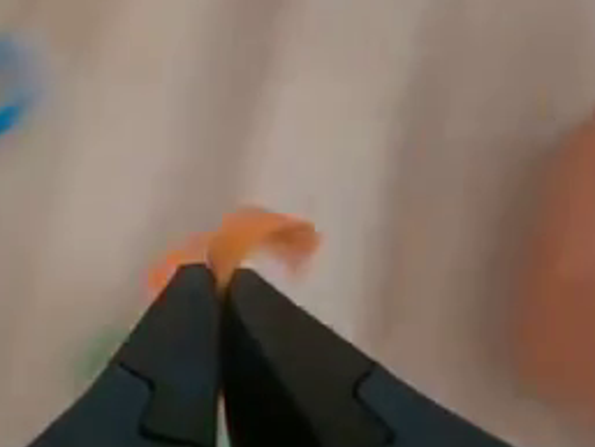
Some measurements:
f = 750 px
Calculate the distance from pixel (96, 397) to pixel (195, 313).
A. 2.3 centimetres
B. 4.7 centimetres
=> A
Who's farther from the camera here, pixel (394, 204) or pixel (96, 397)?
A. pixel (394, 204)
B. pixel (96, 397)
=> A
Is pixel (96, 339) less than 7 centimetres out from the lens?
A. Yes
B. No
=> B
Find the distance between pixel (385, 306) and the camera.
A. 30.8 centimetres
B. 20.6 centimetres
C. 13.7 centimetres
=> B
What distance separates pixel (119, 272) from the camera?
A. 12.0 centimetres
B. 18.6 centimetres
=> B
